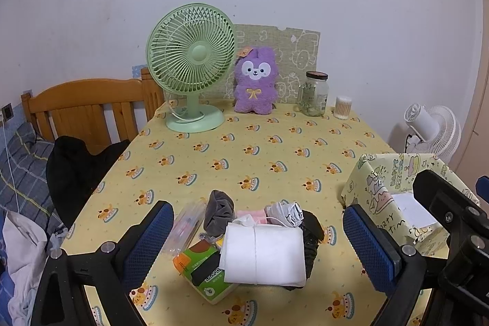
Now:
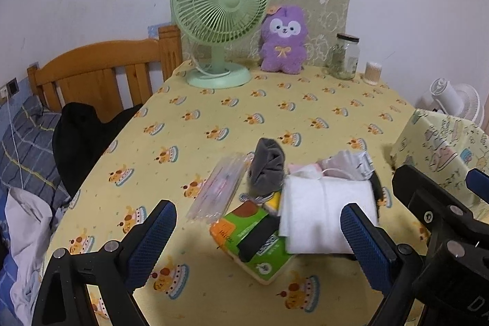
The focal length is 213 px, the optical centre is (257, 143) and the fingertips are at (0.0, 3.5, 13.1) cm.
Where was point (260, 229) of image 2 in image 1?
[209, 262]
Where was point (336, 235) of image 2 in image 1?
[263, 271]
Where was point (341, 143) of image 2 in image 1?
[296, 186]
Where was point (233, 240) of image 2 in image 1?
[188, 269]
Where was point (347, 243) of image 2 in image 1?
[275, 278]
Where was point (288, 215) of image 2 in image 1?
[225, 254]
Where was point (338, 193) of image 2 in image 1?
[267, 238]
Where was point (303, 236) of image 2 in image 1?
[236, 271]
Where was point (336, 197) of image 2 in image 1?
[264, 242]
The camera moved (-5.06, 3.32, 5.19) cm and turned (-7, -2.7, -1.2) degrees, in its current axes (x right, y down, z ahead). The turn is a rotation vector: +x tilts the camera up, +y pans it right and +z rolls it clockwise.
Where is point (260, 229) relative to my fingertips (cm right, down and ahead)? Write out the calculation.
Match in image 1: (209, 262)
Lens distortion: too large to triangulate
Depth ≈ 17.7 cm
Right of the camera ≈ 0.2 cm
Down from the camera ≈ 7.7 cm
From the fingertips = (right, down, depth) - fingertips = (0.2, 7.7, 17.7) - (0.0, 3.5, 13.1) = (0.2, 4.2, 4.6) cm
Is that point where the fingertips would close? no
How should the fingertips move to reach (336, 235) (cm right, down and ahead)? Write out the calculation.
Match in image 1: (263, 271)
Lens distortion: too large to triangulate
Depth ≈ 15.0 cm
Right of the camera ≈ 6.3 cm
Down from the camera ≈ 7.3 cm
From the fingertips = (right, down, depth) - fingertips = (6.3, 7.3, 15.0) - (0.0, 3.5, 13.1) = (6.3, 3.8, 1.9) cm
Is that point where the fingertips would close? no
